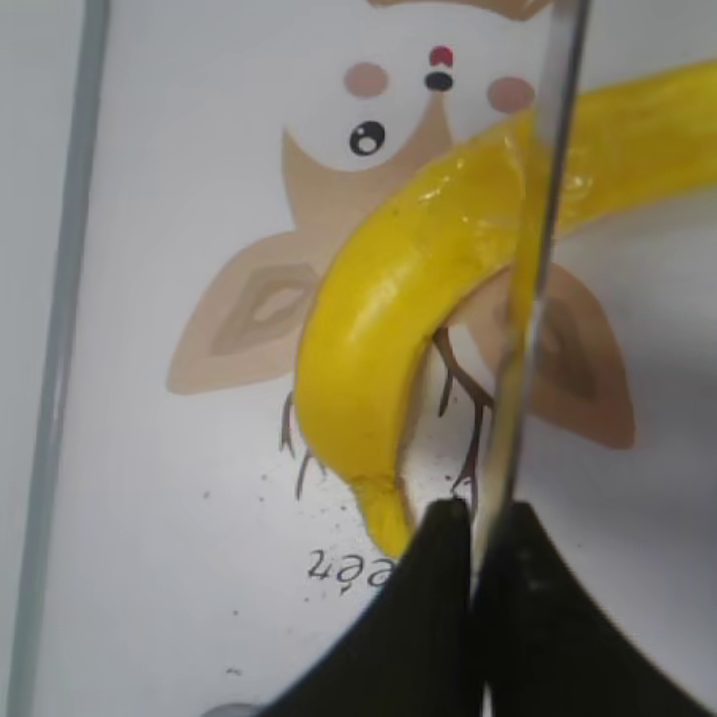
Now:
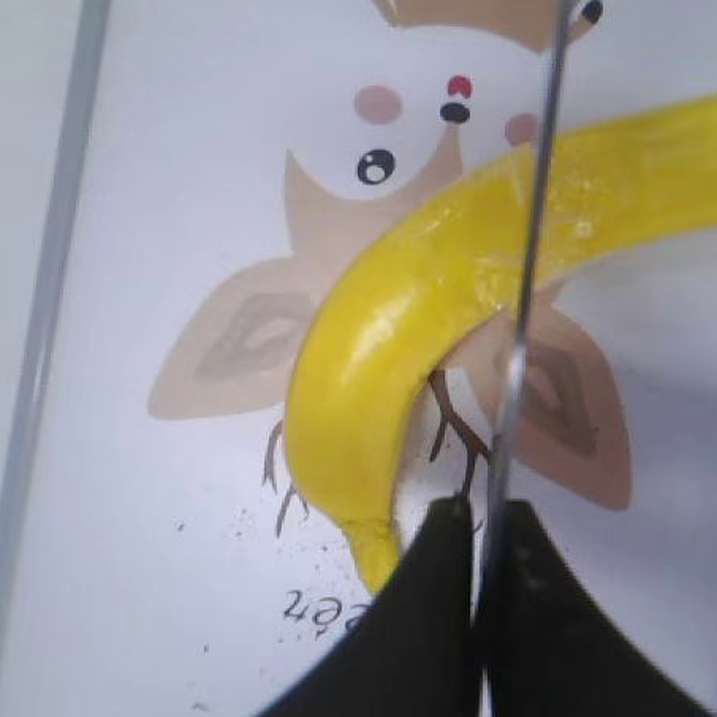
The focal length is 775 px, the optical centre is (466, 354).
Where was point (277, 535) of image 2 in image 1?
[298, 498]
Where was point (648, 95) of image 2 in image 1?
[626, 53]
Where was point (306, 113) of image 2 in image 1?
[297, 90]
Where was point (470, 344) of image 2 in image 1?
[470, 304]
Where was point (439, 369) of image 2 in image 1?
[442, 327]
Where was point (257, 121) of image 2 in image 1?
[251, 101]
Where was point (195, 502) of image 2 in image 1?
[217, 472]
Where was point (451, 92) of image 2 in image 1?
[434, 62]
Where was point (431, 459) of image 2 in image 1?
[439, 414]
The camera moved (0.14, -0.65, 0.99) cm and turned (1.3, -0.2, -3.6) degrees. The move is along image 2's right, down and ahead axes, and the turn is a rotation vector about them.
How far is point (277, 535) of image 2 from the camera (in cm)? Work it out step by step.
In image 1: (298, 498)
Lens distortion: small
With the camera's turn undone = (298, 498) rotated by (-1.3, 0.2, 3.6) degrees = (291, 505)
Shift in y = 505 - 535 = -30 px
Pixels from centre = 505 - 354 = 151 px
Depth = (focal length * move down - pixels from centre * move ahead) / shift = (775 * (-0.65) - 151 * 0.99) / (-30) = (-503.75 - 149.49) / (-30) = -653.24 / (-30) = 21.8 cm
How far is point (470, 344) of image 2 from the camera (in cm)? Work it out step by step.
In image 1: (470, 304)
Lens distortion: small
With the camera's turn undone = (470, 304) rotated by (-1.3, 0.2, 3.6) degrees = (475, 322)
Shift in y = 322 - 344 = -22 px
Pixels from centre = 322 - 354 = -32 px
Depth = (focal length * move down - pixels from centre * move ahead) / shift = (775 * (-0.65) - (-32) * 0.99) / (-22) = (-503.75 - (-31.68)) / (-22) = -472.07 / (-22) = 21.5 cm
